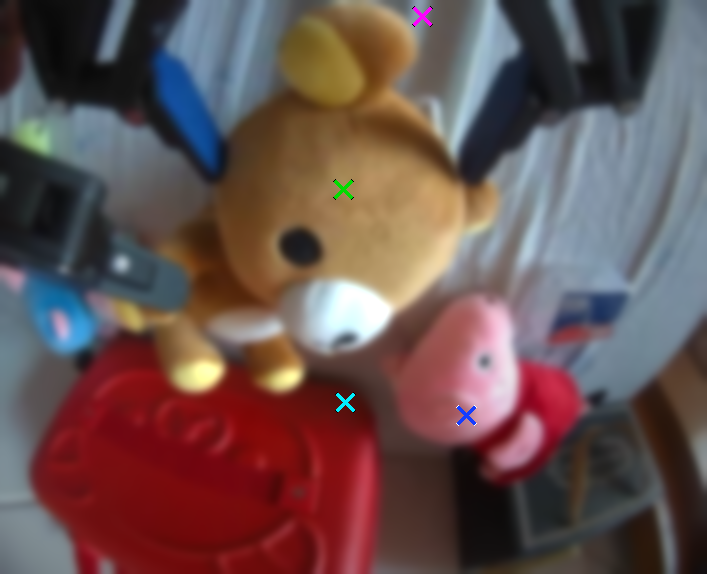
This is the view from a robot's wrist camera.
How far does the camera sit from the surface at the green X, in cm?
9.1 cm.
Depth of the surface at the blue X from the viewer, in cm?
17.0 cm.
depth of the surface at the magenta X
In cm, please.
12.0 cm.
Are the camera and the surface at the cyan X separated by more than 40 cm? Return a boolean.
False
